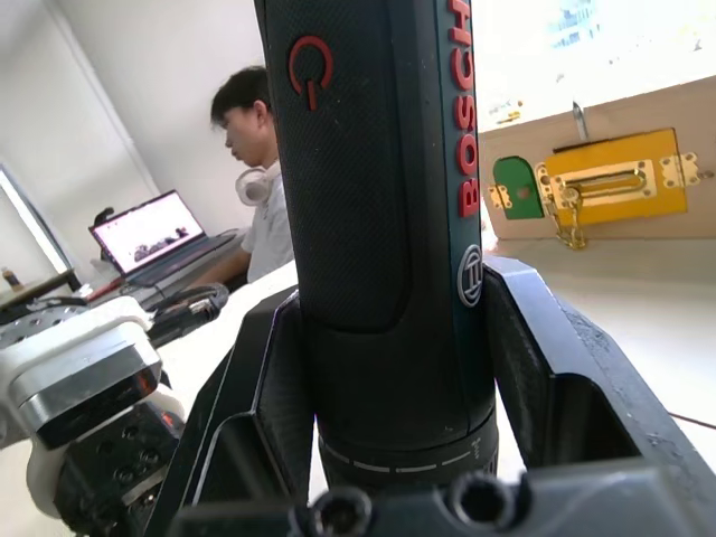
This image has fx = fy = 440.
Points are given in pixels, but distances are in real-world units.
Pixel (x=94, y=398) and pixel (x=11, y=349) sit about 32 millimeters from each other.
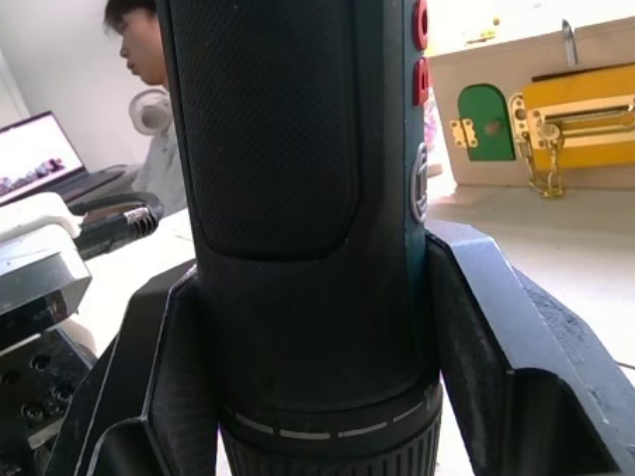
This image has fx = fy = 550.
Pixel (x=128, y=326) and pixel (x=444, y=197) sit about 470 millimeters from each other.
